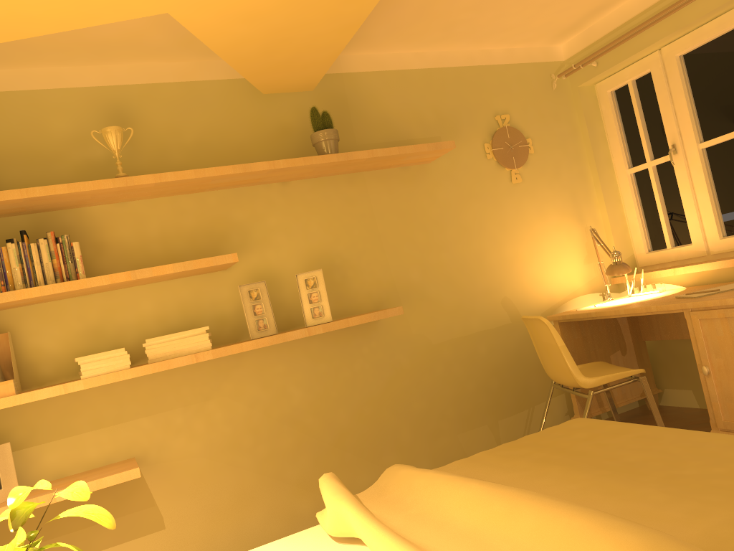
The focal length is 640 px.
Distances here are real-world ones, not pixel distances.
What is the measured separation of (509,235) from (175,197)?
1.94m

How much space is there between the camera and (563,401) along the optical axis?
385cm

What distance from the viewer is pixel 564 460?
6.45 ft

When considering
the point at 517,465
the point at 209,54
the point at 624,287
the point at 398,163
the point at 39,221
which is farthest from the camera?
the point at 624,287

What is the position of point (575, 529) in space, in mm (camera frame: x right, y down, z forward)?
(439, 532, 1334)

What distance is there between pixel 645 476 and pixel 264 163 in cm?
206

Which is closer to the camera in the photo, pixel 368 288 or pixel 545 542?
pixel 545 542

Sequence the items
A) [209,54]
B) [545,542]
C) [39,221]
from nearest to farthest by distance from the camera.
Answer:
[545,542], [39,221], [209,54]

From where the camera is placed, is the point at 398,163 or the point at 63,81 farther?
the point at 398,163

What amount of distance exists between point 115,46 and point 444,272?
2.03 m

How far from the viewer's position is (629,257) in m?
4.13

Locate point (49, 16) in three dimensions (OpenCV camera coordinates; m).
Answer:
(-1.02, -0.84, 2.05)

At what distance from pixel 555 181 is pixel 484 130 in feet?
1.92

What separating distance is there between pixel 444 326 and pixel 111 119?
6.64 feet

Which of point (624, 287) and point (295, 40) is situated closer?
point (295, 40)

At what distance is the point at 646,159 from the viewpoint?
12.9 feet

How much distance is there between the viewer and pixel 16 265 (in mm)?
2563

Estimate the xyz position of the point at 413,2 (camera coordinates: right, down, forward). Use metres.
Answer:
(0.23, -1.32, 3.09)

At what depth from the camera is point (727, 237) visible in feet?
11.6

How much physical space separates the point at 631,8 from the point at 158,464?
3.53 m

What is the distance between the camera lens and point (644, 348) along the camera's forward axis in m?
3.93

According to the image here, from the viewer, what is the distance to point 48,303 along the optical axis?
281 centimetres

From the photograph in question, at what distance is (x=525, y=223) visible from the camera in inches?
153
